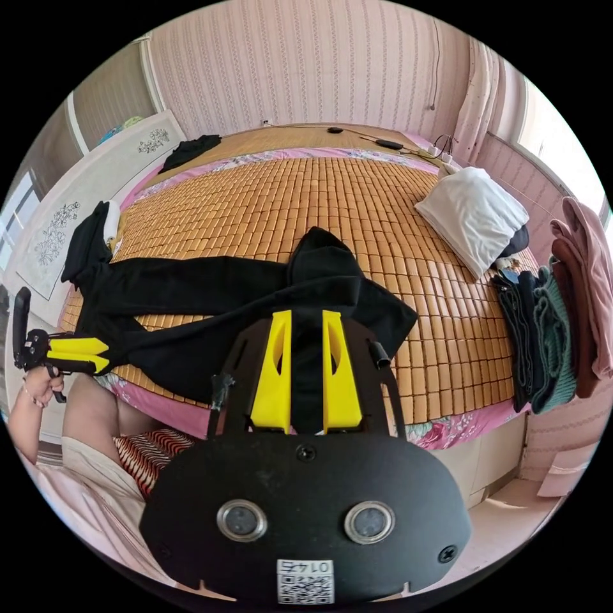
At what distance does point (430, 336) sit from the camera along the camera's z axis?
0.779 feet

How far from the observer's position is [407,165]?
0.529 metres

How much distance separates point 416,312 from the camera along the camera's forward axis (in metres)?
0.246

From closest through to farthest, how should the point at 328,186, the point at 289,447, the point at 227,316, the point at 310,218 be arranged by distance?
the point at 289,447 < the point at 227,316 < the point at 310,218 < the point at 328,186

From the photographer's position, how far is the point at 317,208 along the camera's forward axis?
38.4 cm

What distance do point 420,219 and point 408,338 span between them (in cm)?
31.9

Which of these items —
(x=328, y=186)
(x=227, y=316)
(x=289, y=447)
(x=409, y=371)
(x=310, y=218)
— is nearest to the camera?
(x=289, y=447)

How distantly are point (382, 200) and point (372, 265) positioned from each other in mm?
248

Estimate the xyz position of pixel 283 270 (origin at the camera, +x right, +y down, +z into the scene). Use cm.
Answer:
(-4.1, -7.0, 29.3)

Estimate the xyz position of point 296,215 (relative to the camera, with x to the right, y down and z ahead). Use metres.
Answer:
(-0.025, -0.222, 0.376)

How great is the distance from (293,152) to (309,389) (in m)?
0.879

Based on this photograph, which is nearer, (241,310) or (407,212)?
(241,310)

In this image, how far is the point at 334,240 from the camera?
0.299m

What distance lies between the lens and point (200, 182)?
540mm

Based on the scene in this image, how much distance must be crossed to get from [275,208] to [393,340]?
39.0cm

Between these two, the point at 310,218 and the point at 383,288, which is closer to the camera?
the point at 383,288

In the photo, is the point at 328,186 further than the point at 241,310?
Yes

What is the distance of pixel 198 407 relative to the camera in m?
0.212

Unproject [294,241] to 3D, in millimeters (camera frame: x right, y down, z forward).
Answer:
(-26, -140, 335)

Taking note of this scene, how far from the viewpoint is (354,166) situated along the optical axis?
19.53 inches

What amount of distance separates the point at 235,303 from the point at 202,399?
0.157 m

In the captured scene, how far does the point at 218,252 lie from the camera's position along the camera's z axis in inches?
13.62

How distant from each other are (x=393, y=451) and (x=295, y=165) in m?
0.741
